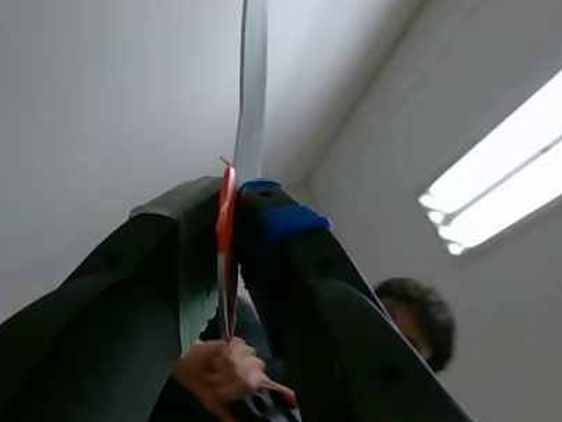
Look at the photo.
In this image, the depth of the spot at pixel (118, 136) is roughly 152.3 cm.
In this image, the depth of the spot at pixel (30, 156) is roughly 143.5 cm.
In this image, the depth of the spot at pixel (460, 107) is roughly 152.1 cm.
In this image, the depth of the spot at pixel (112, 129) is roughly 148.1 cm.
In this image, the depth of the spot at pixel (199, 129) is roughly 165.6 cm.
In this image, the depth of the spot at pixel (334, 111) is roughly 190.7 cm.
